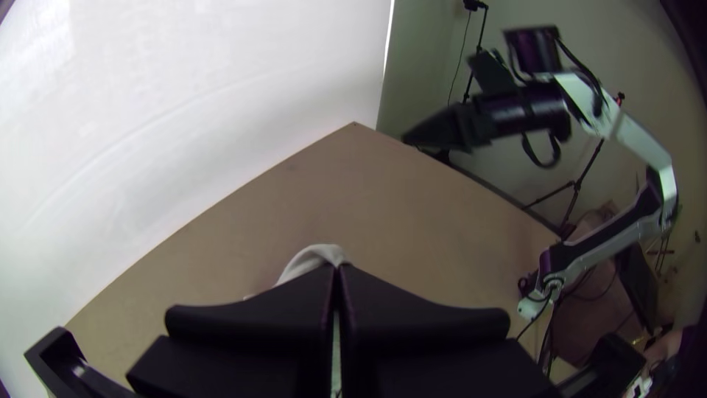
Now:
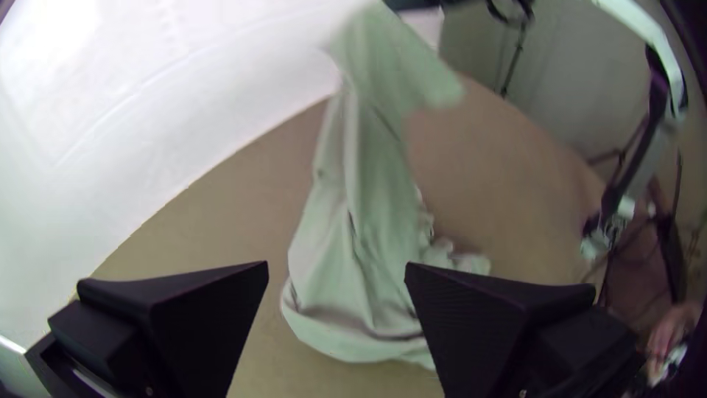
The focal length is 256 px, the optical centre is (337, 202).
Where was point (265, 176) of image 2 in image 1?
[196, 261]
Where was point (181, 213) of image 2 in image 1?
[127, 290]
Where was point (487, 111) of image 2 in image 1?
[420, 177]
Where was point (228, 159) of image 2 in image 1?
[166, 241]
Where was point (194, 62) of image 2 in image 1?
[128, 151]
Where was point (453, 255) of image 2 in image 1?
hidden
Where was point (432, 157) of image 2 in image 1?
[353, 238]
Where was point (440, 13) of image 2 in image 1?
[380, 71]
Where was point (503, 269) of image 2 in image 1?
hidden
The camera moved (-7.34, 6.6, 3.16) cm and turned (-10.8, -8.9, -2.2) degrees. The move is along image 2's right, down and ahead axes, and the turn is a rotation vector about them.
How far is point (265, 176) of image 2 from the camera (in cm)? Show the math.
Match in image 1: (196, 261)
Lens distortion: too large to triangulate
Depth by eye ≈ 44.8 cm
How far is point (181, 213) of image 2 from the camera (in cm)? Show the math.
Match in image 1: (127, 290)
Lens distortion: too large to triangulate
Depth by eye ≈ 41.1 cm
